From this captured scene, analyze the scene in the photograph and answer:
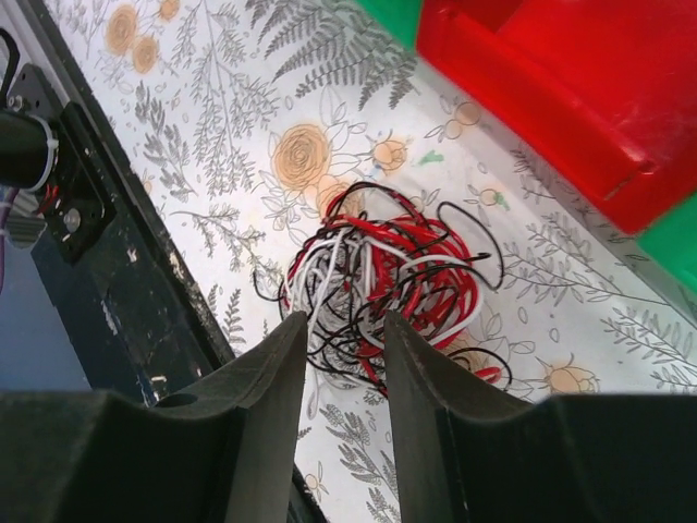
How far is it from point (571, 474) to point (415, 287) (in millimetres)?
159

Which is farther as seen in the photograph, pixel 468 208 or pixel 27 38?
pixel 27 38

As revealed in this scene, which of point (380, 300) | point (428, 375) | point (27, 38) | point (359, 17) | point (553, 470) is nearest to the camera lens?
point (553, 470)

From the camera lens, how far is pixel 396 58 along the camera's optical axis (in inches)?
8.95

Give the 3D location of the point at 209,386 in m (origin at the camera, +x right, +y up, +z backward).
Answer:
(-0.027, -0.023, -0.082)

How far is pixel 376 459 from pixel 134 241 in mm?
242

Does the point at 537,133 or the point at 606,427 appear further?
the point at 537,133

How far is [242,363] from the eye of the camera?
9.5 centimetres

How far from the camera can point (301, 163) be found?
0.254m

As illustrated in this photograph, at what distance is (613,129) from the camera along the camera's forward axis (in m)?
0.141

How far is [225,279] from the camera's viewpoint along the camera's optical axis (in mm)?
279

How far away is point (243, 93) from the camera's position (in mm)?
277

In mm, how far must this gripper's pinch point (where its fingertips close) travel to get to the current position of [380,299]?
48

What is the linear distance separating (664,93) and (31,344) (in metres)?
0.494

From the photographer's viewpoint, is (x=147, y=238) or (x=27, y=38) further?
(x=27, y=38)

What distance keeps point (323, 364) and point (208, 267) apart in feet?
0.351

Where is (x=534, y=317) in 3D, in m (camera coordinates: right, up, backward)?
(0.084, -0.023, -0.192)

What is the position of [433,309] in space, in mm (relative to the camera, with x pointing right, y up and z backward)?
(39, -20, -196)

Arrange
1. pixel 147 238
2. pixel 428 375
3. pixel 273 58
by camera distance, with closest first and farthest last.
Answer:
pixel 428 375 < pixel 273 58 < pixel 147 238

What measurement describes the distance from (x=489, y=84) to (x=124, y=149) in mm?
286

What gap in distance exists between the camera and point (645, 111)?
0.563ft

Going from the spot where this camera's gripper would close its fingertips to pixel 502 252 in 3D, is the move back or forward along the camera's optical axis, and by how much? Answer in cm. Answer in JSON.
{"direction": "forward", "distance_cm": 5.0}

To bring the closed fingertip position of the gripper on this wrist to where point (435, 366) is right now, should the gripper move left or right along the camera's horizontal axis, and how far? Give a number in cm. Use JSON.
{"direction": "right", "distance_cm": 2.0}

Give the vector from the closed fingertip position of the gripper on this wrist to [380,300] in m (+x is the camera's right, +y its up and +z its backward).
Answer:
(0.016, 0.004, -0.046)

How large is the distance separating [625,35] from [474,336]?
144mm

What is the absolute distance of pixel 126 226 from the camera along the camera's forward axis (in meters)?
0.336

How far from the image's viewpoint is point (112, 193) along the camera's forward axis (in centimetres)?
34.5
